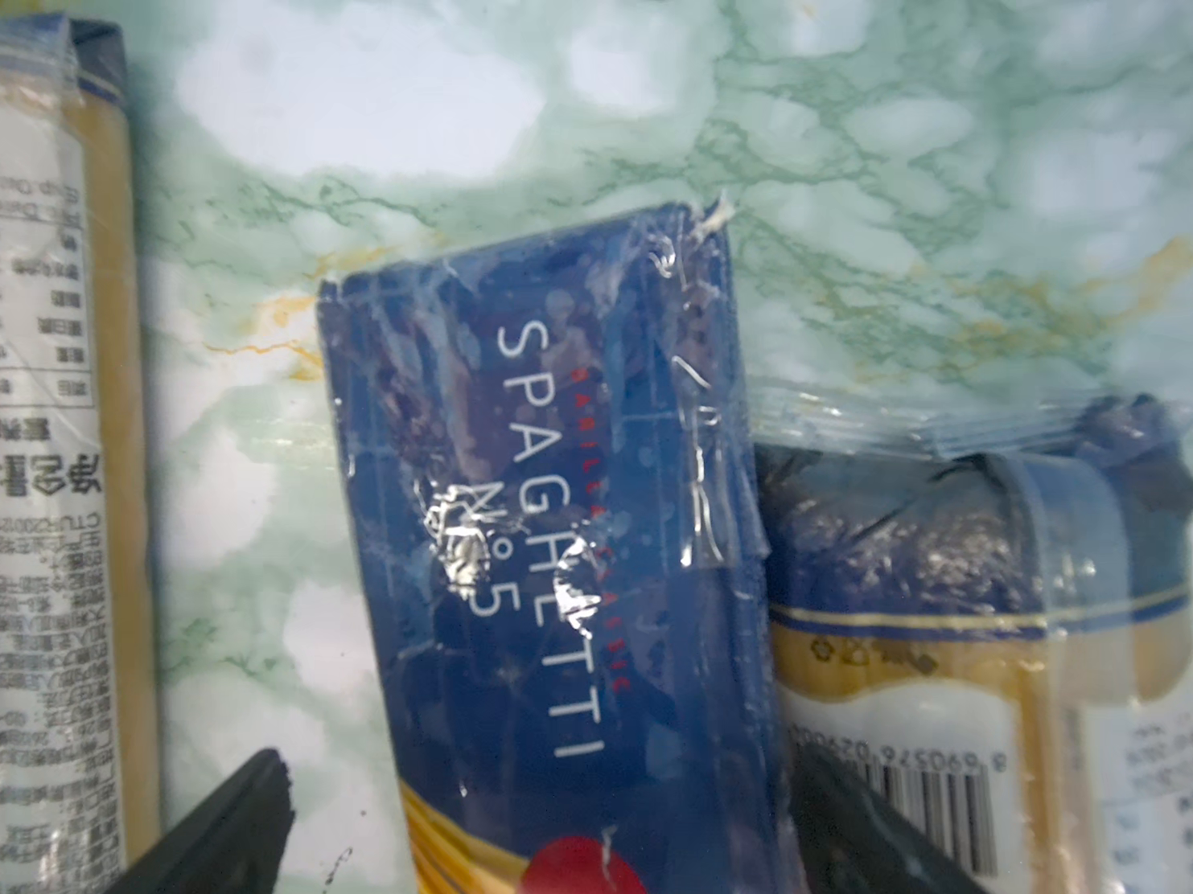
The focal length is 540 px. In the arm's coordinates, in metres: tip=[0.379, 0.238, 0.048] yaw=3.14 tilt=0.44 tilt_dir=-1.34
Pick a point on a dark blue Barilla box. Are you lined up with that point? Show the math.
Dark blue Barilla box: pixel (541, 501)
Where the gripper would land: (528, 777)
Offset right in the image ≈ 0.003 m
Offset up in the image ≈ 0.045 m
Image right, in the arm's axes = (cos(yaw), sin(yaw)) = (cos(3.14), sin(3.14)) = (-1.000, 0.002)
Image up, in the arm's axes = (-sin(yaw), cos(yaw)) = (-0.002, -1.000)
Move = offset right × image right + offset up × image up = 0.003 × (-1.000, 0.002) + 0.045 × (-0.002, -1.000) = (-0.003, -0.045) m
Target = tip + move = (0.379, 0.238) + (-0.003, -0.045) = (0.376, 0.193) m
Length of the move = √((-0.003)² + (-0.045)²) = 0.045 m
Lined up (within 0.02 m)? 0.045 ≥ 0.02, so no
